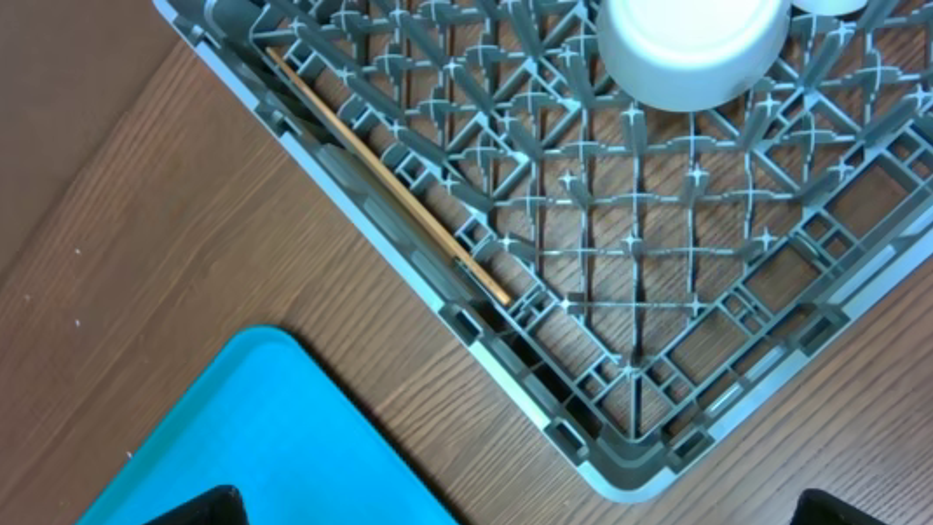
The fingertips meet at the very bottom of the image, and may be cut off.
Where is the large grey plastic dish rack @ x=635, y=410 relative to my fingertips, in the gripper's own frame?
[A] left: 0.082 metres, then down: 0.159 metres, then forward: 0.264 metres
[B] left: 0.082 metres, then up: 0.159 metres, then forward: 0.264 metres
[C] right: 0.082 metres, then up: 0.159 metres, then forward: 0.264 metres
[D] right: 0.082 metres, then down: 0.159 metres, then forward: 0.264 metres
D
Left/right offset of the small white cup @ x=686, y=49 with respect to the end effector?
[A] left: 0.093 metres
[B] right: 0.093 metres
B
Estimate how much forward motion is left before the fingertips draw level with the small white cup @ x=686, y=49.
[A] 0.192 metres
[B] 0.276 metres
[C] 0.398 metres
B
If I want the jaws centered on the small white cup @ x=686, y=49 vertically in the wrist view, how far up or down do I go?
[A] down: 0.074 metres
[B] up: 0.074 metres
B
